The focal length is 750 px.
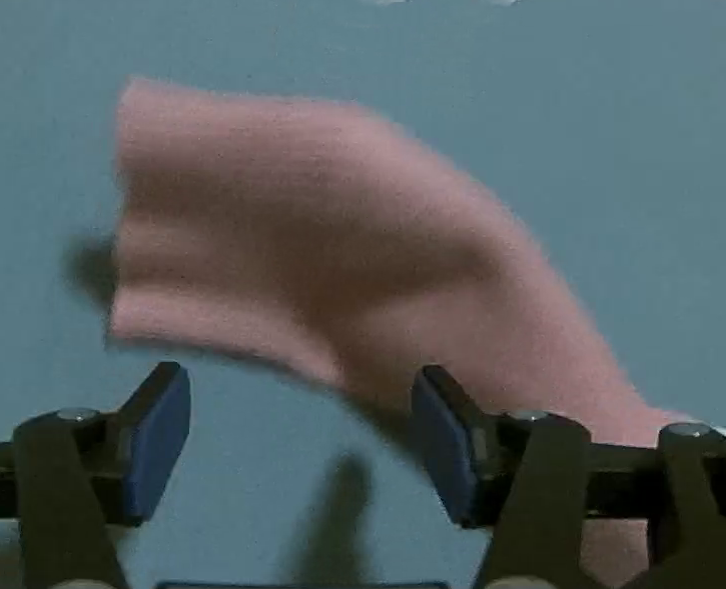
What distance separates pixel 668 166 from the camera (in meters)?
0.348

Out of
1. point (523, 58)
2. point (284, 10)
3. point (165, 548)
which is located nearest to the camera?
point (165, 548)

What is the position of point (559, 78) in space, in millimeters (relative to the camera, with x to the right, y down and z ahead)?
(100, -107, 357)

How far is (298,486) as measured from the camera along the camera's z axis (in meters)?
0.201

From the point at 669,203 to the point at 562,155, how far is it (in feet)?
0.198

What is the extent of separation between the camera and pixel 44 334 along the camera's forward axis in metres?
0.201

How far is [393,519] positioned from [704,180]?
25.3cm

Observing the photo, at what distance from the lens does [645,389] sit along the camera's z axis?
0.265 meters

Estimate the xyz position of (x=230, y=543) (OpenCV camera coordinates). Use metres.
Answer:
(-0.033, 0.066, 0.186)

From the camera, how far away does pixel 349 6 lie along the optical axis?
331mm

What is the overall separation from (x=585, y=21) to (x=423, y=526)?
1.040ft

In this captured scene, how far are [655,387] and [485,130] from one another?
0.426ft

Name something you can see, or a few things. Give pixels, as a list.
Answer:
- pink sleeve [310,221]

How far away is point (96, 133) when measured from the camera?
24.4cm

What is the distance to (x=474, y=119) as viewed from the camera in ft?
1.031

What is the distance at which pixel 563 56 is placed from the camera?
369mm

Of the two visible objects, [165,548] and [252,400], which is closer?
[165,548]

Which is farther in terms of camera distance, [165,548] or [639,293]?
[639,293]
